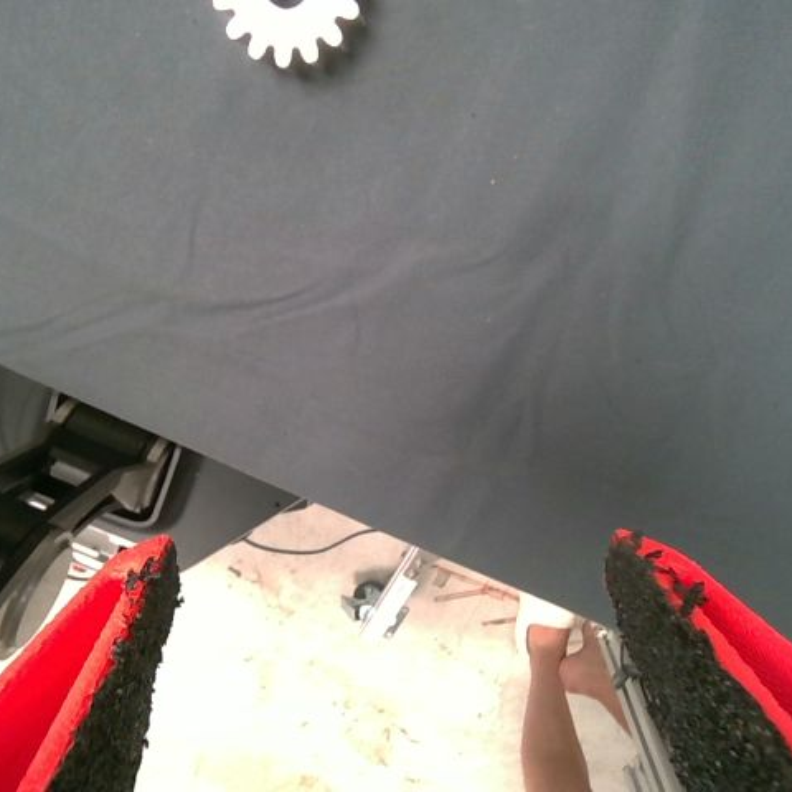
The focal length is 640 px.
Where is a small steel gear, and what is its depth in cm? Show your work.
Pixel: (289, 25)
Edge pixels: (226, 33), (342, 33)
Apparent span = 342 - 226 = 116 px
Actual span ≈ 4.0 cm
Distance from the camera = focal length · actual span / apparent span = 640 · 4.0 / 116 = 22.1 cm
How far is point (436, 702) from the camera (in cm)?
156.2
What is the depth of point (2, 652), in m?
0.527
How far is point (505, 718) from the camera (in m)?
1.565
